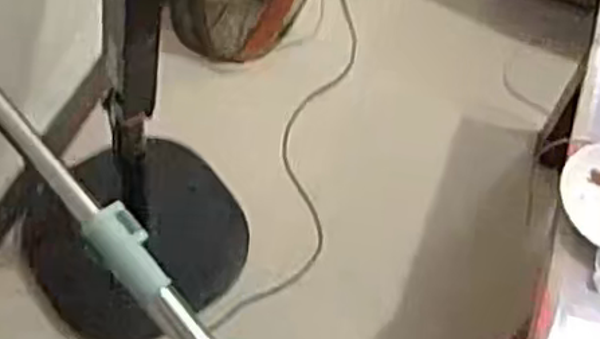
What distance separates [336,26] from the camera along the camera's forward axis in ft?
7.249

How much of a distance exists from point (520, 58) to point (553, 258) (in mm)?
1001

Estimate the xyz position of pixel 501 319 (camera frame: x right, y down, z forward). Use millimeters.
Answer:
(419, 308, 1832)

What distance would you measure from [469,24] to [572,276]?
3.492ft

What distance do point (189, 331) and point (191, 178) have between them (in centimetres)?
110.5

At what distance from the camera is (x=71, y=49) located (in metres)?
1.820

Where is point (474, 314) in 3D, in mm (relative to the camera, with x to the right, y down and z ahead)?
(369, 301, 1858)

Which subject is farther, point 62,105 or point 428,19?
point 428,19

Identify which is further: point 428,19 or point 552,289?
point 428,19

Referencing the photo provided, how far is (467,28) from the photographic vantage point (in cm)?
225.4

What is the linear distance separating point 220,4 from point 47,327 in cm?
88.7

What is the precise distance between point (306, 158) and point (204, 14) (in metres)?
1.131

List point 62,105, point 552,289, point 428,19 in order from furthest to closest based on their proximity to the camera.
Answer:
point 428,19, point 62,105, point 552,289

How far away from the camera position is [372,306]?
2.306 metres

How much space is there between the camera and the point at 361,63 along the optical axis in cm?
223.9

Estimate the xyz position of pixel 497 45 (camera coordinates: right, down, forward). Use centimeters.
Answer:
(52.3, -33.0, 225.4)

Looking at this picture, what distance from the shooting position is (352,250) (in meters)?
2.300

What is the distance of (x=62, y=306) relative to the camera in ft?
5.713

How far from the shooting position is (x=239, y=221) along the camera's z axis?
5.953 feet

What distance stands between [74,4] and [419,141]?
98.7 centimetres

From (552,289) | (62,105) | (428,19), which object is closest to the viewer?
(552,289)

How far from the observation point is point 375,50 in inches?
88.12
